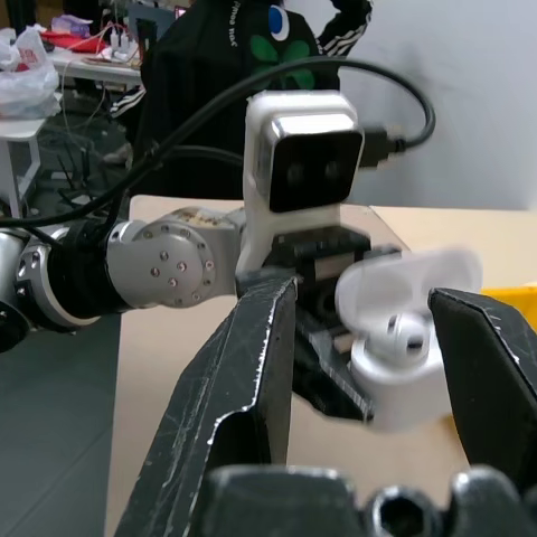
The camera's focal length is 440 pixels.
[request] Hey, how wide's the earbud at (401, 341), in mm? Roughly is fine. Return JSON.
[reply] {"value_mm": 16}
